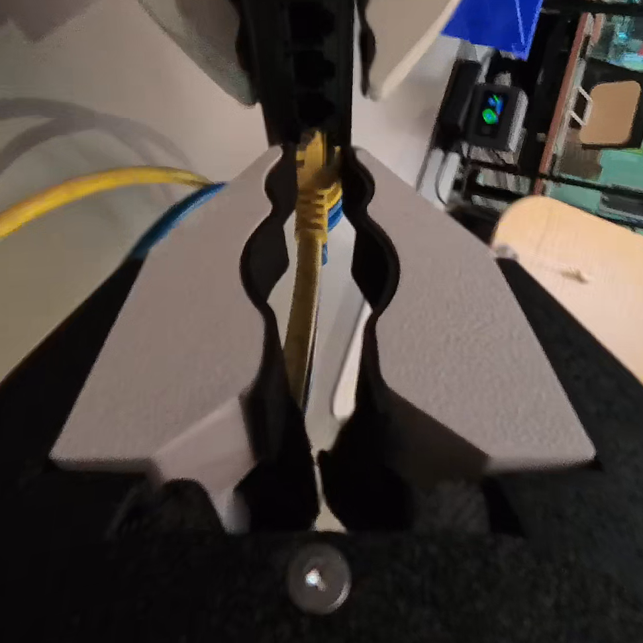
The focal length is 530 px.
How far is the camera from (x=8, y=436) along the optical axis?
7.1 centimetres

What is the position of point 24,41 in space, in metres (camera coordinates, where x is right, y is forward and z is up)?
(-0.100, 0.165, 0.095)

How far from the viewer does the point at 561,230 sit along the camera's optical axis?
525 millimetres

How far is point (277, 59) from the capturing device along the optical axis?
114 millimetres

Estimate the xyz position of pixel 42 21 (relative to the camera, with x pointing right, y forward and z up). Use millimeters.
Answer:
(-97, 167, 104)

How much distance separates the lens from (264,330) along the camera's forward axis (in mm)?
83

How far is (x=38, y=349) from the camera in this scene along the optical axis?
3.18 inches

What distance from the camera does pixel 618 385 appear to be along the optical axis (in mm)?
75

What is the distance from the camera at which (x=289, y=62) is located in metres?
0.12

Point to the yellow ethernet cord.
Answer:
(304, 303)

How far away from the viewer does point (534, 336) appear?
3.21 inches
